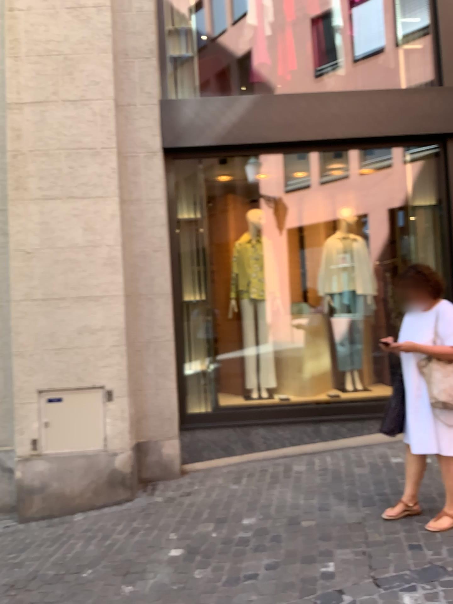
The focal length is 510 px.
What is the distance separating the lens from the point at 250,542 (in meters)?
3.20

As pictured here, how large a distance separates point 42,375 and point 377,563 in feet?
9.66

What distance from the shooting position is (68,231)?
4402 millimetres

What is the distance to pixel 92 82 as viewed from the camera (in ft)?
14.8

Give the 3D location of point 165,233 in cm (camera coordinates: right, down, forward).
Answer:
(-56, -60, 463)

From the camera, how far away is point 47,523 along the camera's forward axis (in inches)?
159

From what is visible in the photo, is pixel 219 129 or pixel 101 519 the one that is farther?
pixel 219 129

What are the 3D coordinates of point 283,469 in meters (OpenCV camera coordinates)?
(0.48, 1.45, 4.37)

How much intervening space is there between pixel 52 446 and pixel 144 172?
2.51 metres

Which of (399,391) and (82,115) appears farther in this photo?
(82,115)

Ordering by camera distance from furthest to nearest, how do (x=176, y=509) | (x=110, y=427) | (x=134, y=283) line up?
(x=134, y=283) → (x=110, y=427) → (x=176, y=509)

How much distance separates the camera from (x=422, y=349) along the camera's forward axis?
2.94m

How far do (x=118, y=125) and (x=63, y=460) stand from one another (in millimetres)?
2935

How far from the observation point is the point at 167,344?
15.2 ft

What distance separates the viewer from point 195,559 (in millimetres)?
3111

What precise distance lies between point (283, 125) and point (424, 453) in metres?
3.24

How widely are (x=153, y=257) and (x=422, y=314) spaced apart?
245cm

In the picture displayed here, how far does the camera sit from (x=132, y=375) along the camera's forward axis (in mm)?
4574

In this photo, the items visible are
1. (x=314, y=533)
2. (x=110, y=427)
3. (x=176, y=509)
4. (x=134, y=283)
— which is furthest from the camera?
(x=134, y=283)

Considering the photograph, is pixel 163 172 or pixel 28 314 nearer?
pixel 28 314

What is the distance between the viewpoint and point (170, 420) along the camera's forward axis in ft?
15.3

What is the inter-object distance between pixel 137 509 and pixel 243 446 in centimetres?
119

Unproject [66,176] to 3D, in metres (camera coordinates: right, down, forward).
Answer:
(-1.40, -1.07, 4.44)
